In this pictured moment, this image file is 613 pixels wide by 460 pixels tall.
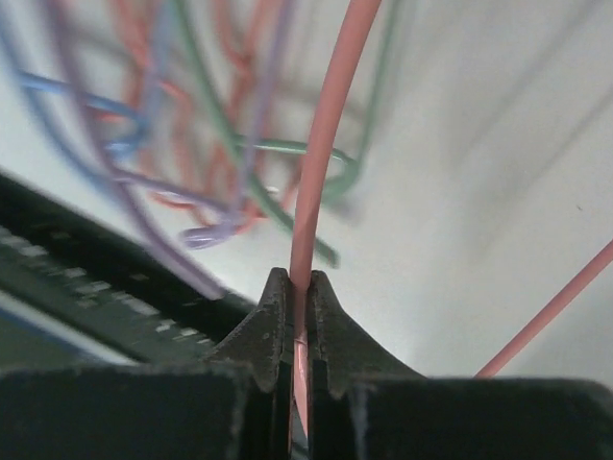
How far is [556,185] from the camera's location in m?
0.22

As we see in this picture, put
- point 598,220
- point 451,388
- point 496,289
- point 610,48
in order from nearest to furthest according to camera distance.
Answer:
point 451,388, point 610,48, point 598,220, point 496,289

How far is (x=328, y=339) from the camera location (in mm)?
88

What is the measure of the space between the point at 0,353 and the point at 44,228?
117 mm

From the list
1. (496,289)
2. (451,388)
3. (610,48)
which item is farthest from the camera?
(496,289)

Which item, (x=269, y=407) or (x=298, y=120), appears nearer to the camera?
(x=269, y=407)

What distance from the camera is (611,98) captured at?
19.6cm

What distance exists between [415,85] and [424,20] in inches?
1.09

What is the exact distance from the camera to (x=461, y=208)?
229 millimetres

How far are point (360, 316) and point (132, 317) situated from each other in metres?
0.15

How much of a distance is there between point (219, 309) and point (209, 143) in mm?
107

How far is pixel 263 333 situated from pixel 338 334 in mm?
15

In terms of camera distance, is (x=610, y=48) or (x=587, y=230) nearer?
(x=610, y=48)

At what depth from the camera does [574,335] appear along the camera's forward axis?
0.808ft

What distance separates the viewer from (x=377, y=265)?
250 mm

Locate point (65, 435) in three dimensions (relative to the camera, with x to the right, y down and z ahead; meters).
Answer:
(-0.017, 0.014, 0.031)

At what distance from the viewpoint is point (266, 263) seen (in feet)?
0.86

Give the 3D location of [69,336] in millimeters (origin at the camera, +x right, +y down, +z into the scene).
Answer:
(-164, 73, 309)

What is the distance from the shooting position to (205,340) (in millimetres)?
291

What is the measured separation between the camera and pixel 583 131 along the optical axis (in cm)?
20.4

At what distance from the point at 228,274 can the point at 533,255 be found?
16.9cm

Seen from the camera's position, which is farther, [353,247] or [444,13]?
[353,247]

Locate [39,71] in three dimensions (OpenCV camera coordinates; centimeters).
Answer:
(-14.4, -8.5, 23.9)
